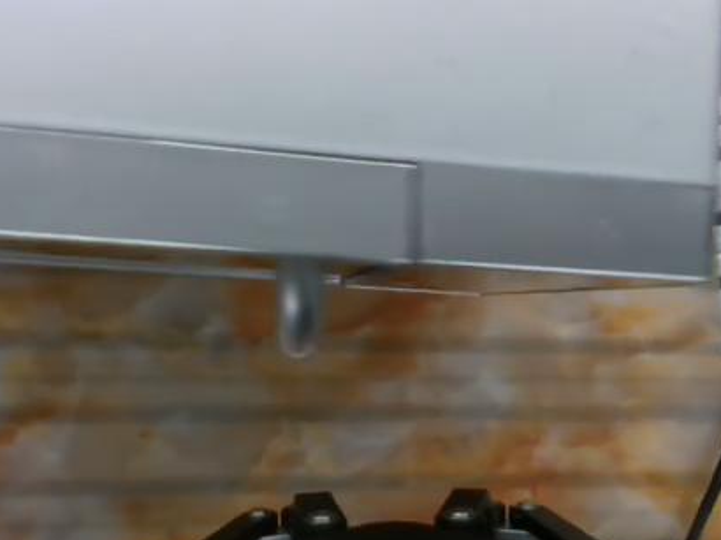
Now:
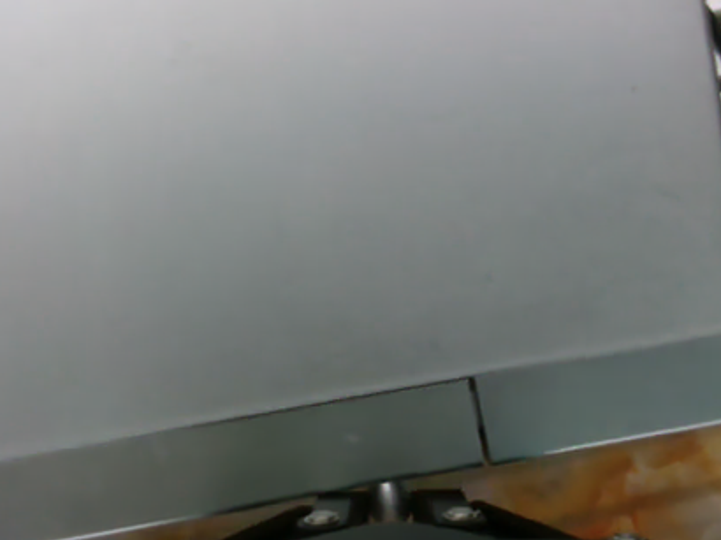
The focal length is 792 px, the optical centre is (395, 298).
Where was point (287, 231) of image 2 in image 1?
out of view
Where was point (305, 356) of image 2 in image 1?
[243, 94]
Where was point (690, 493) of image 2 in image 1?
[596, 480]
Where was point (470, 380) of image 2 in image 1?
[415, 167]
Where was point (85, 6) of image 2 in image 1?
out of view
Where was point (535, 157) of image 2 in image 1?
out of view
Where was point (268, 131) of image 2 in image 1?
out of view
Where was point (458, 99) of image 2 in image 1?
out of view
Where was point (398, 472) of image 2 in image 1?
[314, 246]
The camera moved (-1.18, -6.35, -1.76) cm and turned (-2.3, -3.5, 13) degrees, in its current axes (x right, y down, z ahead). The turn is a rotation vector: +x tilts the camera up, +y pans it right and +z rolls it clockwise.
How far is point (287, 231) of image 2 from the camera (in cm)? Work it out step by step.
Match in image 1: out of view, so can't triangulate
Depth ≈ 20.6 cm
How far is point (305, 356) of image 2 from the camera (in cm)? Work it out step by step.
Match in image 1: (243, 94)
Lens distortion: small
With the camera's turn undone = (243, 94) rotated by (2.3, 3.5, -13) degrees = (246, 97)
Parallax in y = 97 - 356 = -259 px
Pixels from centre = 97 - 298 = -201 px
Depth = (focal length * move down - pixels from centre * move ahead) / parallax = (792 * (-6.35) - (-201) * (-1.76)) / (-259) = (-5029.2 - 353.76) / (-259) = -5382.96 / (-259) = 20.8 cm
